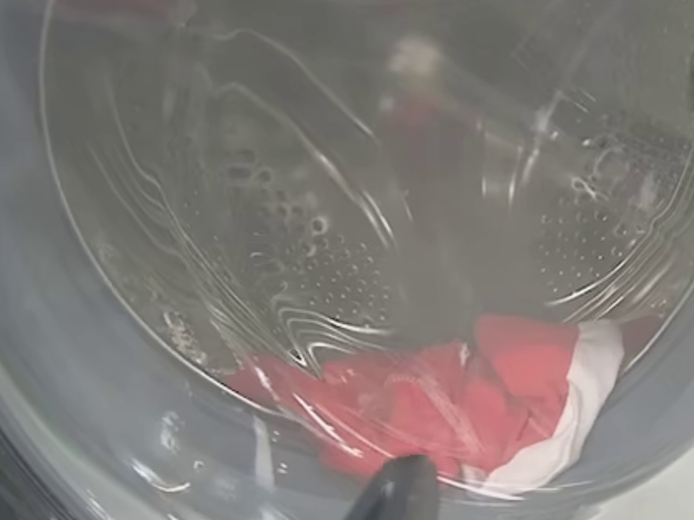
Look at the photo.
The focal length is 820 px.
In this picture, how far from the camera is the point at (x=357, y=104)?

About 36.4 cm.

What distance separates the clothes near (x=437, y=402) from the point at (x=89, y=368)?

About 14.8 cm.

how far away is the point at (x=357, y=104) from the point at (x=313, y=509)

About 18.0 cm.

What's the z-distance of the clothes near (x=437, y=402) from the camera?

About 39.6 cm.

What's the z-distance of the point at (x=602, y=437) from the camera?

About 36.7 cm.

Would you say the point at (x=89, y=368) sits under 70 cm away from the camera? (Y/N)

Y.

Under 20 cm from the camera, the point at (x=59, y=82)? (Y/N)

N.

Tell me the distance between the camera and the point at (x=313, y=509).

About 38.0 cm.

